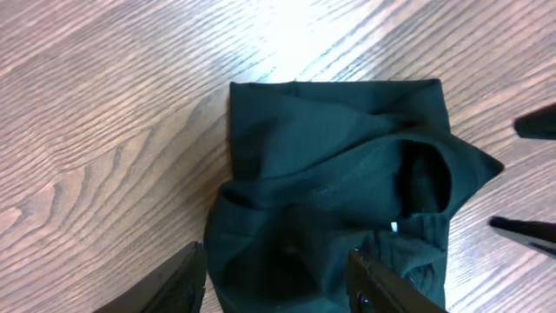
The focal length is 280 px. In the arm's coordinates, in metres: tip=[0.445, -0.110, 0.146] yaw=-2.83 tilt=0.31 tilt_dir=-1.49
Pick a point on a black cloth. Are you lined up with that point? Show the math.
Black cloth: at (352, 163)
Spot straight below the gripper: (267, 186)
Error right in the image ~ 0.059 m
Error up in the image ~ 0.015 m
Image right, in the arm's axes = (cos(yaw), sin(yaw)) = (cos(-2.83), sin(-2.83)) = (-0.952, -0.307)
Image up, in the arm's axes = (-sin(yaw), cos(yaw)) = (0.307, -0.952)
Move = error right * image right + error up * image up = 0.059 * (-0.952, -0.307) + 0.015 * (0.307, -0.952) = (-0.052, -0.032) m
Goal = tip + move = (0.445, -0.110) + (-0.052, -0.032) = (0.393, -0.142) m
Length of the move = sqrt((-0.052)**2 + (-0.032)**2) = 0.061 m
Lined up (within 0.02 m)? 0.061 >= 0.02, so no
